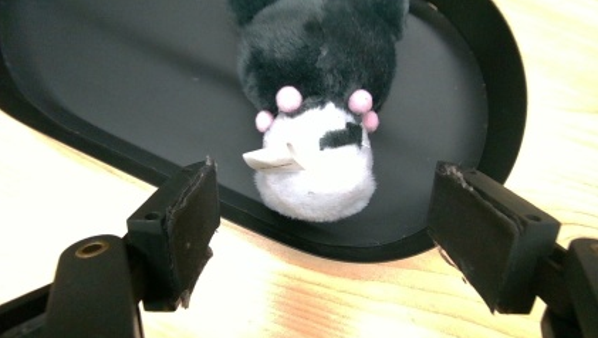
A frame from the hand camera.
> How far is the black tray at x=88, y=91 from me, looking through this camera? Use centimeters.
17.7
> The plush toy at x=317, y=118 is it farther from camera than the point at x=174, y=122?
no
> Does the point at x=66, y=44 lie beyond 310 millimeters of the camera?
no
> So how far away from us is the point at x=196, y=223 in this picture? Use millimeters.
82
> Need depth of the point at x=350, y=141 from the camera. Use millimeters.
122
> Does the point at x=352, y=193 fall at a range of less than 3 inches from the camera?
no
